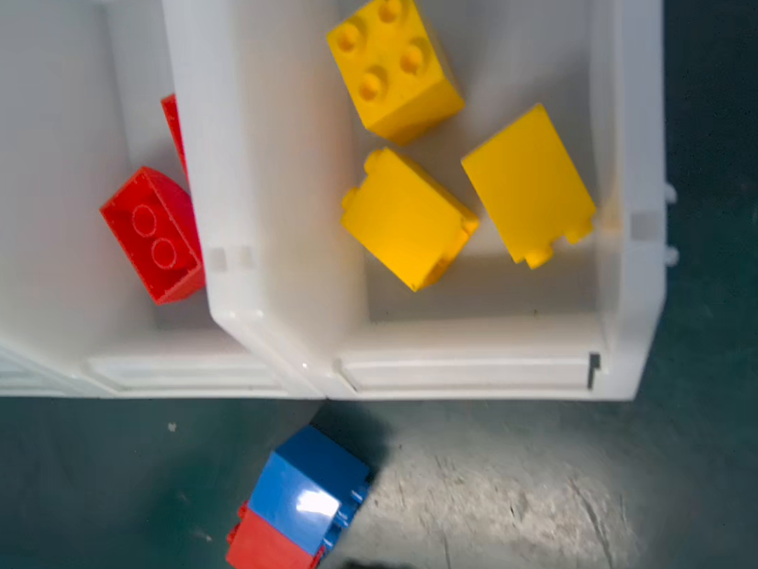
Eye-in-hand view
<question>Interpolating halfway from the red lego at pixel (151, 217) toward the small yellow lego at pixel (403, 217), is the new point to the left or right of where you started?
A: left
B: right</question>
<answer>B</answer>
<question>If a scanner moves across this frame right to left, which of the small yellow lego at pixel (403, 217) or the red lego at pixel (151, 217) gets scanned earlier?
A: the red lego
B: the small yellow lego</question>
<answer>B</answer>
